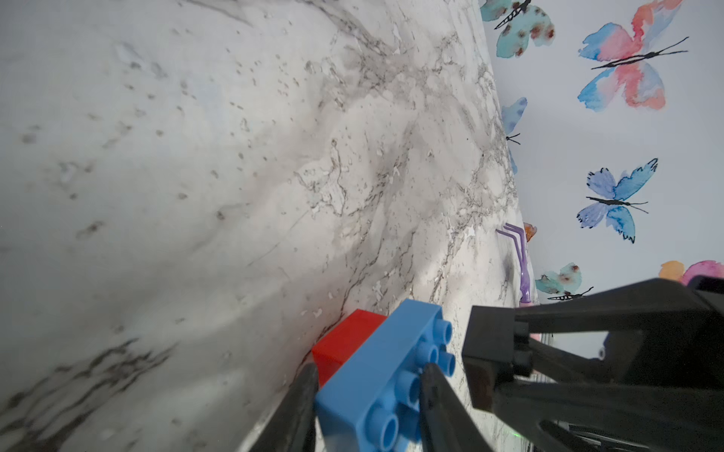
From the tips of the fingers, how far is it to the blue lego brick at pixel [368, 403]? 0.7 inches.
